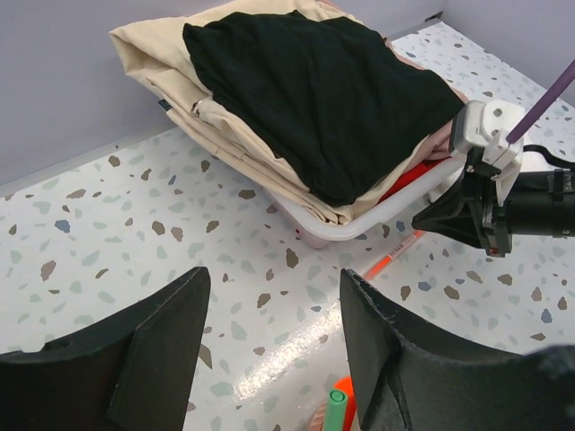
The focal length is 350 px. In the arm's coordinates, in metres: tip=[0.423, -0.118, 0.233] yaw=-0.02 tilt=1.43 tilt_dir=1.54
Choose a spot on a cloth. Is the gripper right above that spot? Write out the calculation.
Cloth: pixel (150, 48)
Spot straight below the gripper: (261, 373)
Gap right in the image ~ -0.130 m
Gap up in the image ~ 0.278 m
Image right, in the arm's axes = (cos(yaw), sin(yaw)) = (cos(-0.02), sin(-0.02)) = (1.000, -0.020)
Image up, in the arm's axes = (-sin(yaw), cos(yaw)) = (0.020, 1.000)
Move = gap right * image right + gap up * image up = -0.130 * (1.000, -0.020) + 0.278 * (0.020, 1.000) = (-0.124, 0.281) m
Goal = tip + move = (0.423, -0.118) + (-0.124, 0.281) = (0.299, 0.163) m
Length of the move = sqrt((-0.124)**2 + 0.281**2) = 0.307 m
Lined up (within 0.02 m)? 0.307 >= 0.02, so no
